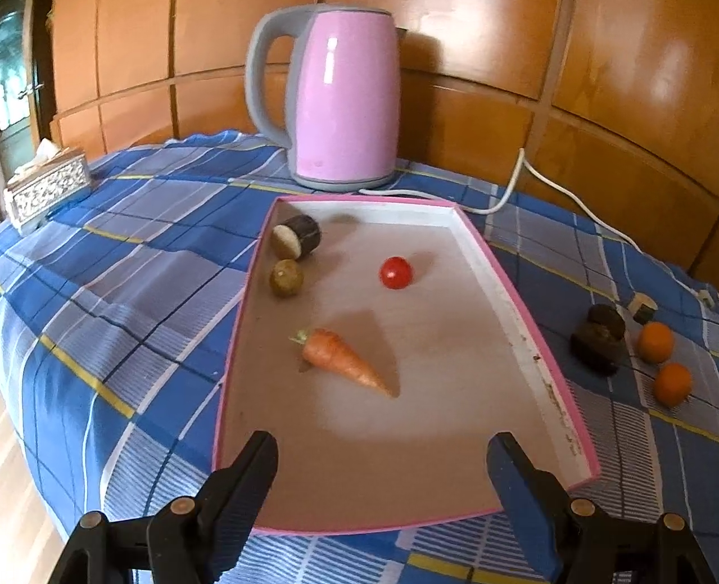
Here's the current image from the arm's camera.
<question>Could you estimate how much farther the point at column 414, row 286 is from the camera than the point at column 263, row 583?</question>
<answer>~158 mm.</answer>
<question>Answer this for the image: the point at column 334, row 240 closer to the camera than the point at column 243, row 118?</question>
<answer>Yes.</answer>
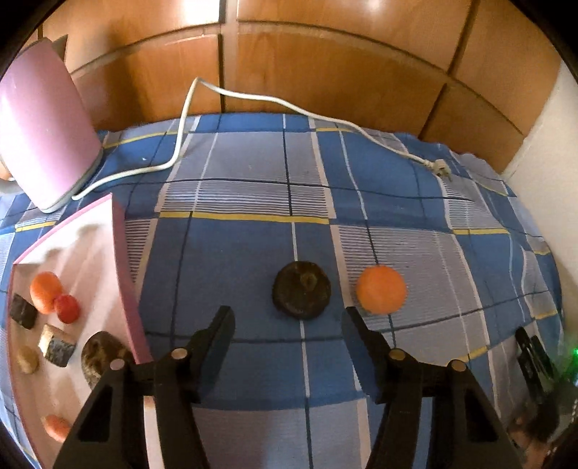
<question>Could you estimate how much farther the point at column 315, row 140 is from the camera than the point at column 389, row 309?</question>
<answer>~127 mm.</answer>
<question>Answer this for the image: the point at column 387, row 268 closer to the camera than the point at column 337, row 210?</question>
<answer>Yes.</answer>
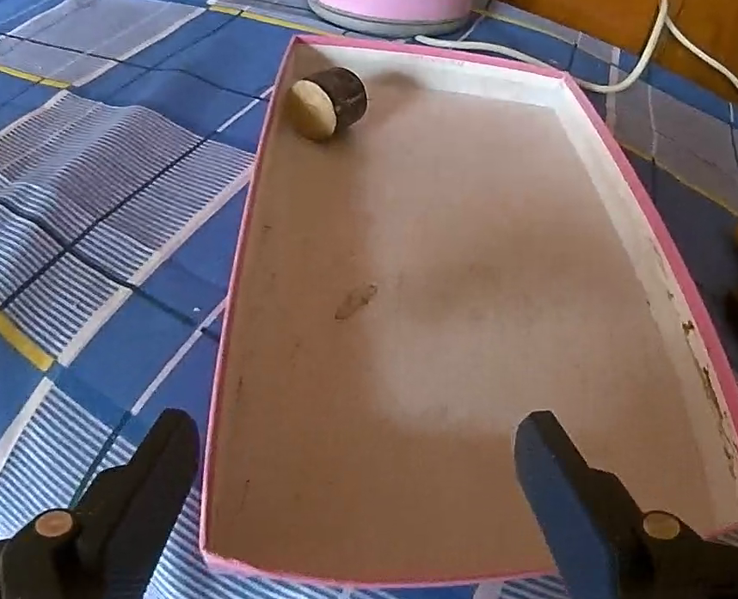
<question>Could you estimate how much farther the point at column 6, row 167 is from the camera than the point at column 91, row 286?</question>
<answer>~44 mm.</answer>
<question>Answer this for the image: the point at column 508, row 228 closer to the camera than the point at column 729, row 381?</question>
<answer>No.</answer>
